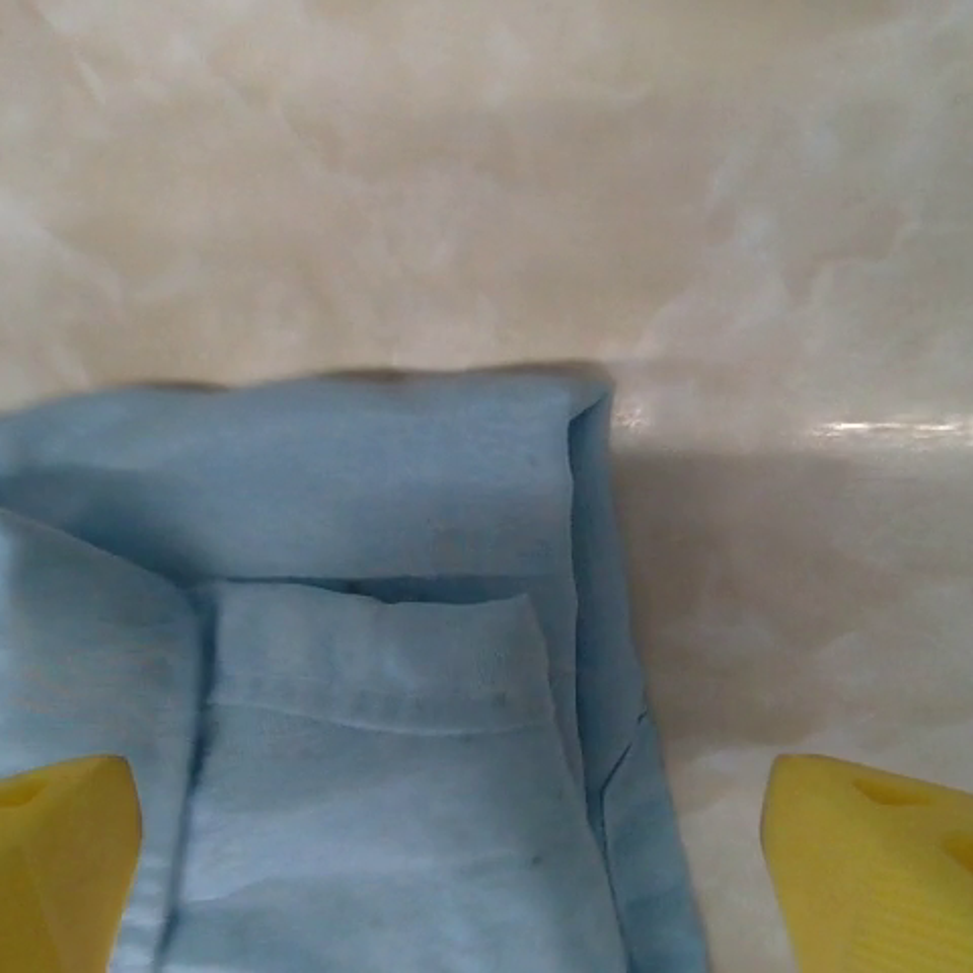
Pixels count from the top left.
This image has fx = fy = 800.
Is the blue cloth at [331, 603] left or right of the gripper, and by how much? Report lengths in m. Leave out the unit. Positive means right.
-0.023

From the fingertips, how far forward (along the gripper axis) is the blue cloth at [331, 603]? Report lengths in m. Leave out the unit.
0.062

